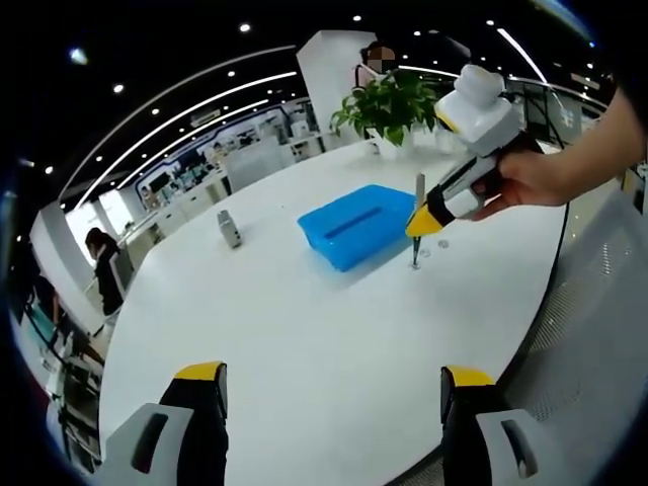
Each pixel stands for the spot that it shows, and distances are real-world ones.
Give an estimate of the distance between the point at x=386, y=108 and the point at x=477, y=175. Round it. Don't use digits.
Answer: Fifty-two centimetres.
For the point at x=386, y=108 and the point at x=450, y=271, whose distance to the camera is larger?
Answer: The point at x=386, y=108.
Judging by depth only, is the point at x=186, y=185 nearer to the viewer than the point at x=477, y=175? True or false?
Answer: False.
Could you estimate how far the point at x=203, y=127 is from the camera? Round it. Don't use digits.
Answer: Three hundred fifty-six centimetres.
